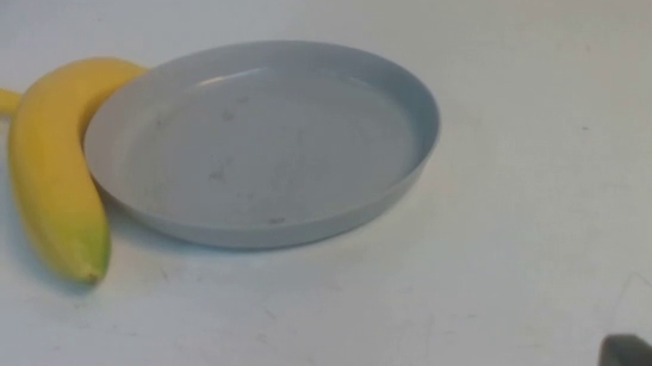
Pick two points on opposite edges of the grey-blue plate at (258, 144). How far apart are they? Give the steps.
Actual span ≈ 16.4 cm
Edge pixels: (85, 145), (433, 145)
Span in the image = 433 − 85 = 348 px
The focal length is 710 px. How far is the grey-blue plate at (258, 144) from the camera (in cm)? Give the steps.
Depth = focal length × actual span / span in the image = 710 × 16.4 / 348 = 33.5 cm
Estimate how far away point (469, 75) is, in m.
0.429
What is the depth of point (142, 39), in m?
0.459
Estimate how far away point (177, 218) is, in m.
0.302
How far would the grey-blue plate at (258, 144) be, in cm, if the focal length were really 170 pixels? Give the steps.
Depth = focal length × actual span / span in the image = 170 × 16.4 / 348 = 8.0 cm
